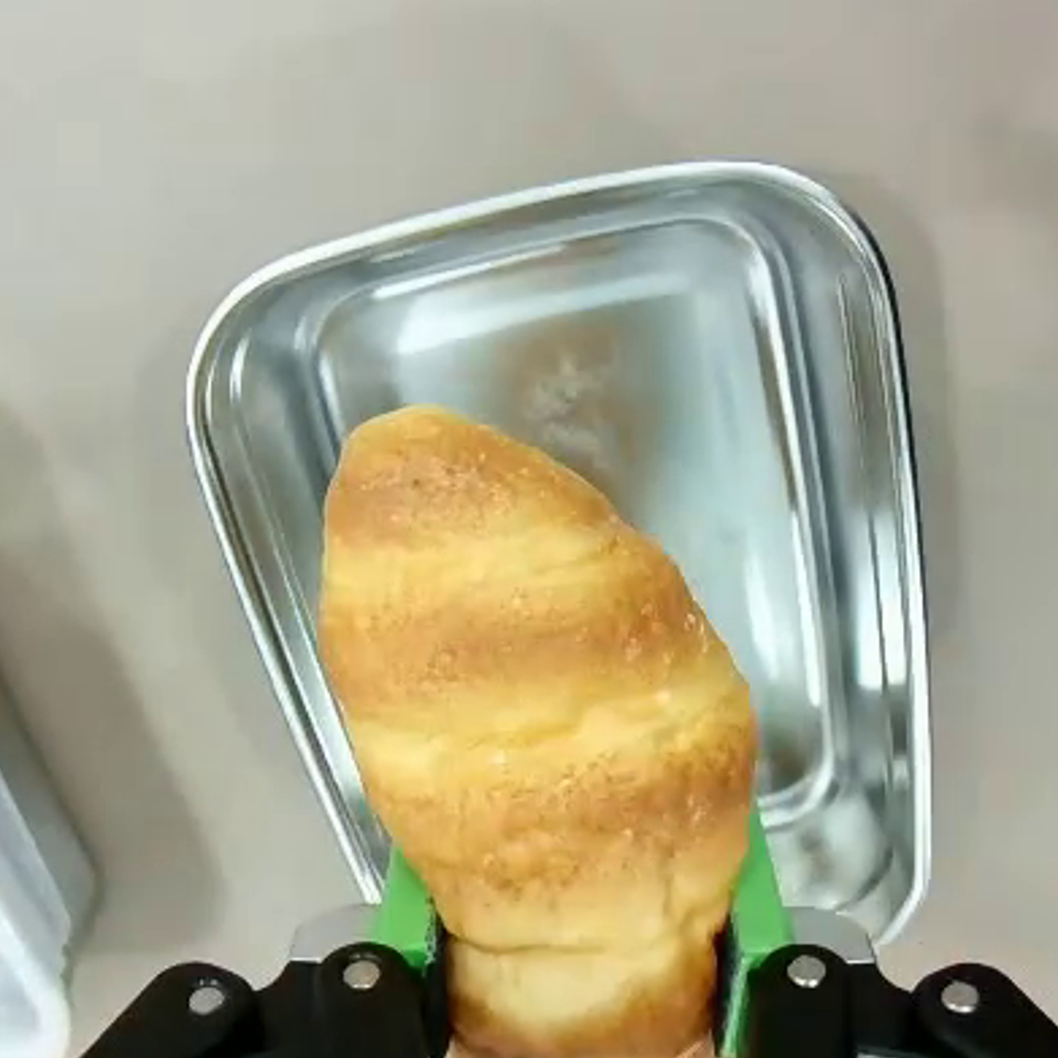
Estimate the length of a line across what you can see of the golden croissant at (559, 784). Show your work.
Physical size ~ 4.5 cm
Edges: (382, 820), (756, 746)
Size in pixels = sqrt((756 - 382)**2 + (820 - 746)**2) = 381 px
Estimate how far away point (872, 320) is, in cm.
16.2
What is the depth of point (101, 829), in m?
0.271
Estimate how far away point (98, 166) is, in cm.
19.6
